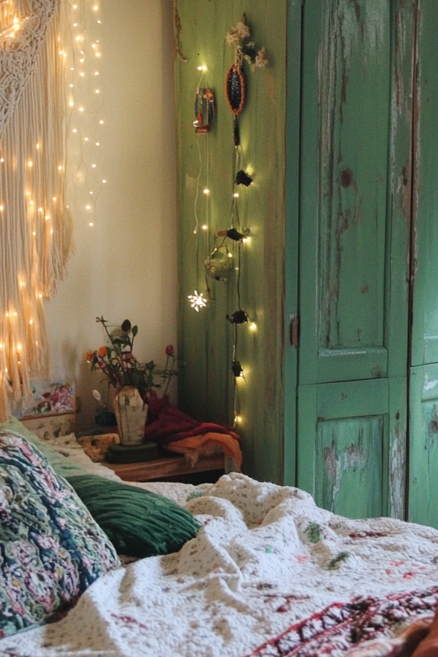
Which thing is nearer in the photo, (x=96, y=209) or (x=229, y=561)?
(x=229, y=561)

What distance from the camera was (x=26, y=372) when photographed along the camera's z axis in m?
3.31

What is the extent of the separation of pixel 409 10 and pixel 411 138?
362 millimetres

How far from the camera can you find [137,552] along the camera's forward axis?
2.33 m

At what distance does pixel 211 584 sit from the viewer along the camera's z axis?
2.12m

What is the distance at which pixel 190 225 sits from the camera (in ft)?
11.6

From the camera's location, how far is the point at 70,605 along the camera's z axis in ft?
6.88

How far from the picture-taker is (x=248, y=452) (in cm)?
333

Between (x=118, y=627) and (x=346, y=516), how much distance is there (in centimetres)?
148

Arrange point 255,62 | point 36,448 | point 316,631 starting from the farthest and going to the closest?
point 255,62 → point 36,448 → point 316,631

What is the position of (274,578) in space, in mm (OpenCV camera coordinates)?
(106, 478, 2174)

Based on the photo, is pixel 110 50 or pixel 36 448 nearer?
pixel 36 448

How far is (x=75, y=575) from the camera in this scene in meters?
2.13

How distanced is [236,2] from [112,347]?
3.54 feet

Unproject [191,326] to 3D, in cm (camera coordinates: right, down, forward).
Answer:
(-9, -1, 357)

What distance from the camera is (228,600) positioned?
2.05 m

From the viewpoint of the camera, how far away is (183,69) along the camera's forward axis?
348 cm

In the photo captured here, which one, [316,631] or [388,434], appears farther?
[388,434]

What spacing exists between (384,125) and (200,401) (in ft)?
3.33

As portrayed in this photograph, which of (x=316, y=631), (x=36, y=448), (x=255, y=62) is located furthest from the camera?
(x=255, y=62)

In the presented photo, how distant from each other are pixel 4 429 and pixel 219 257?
2.96ft

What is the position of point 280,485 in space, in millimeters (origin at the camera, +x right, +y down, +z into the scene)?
(164, 422, 3055)

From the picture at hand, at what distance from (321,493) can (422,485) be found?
362mm
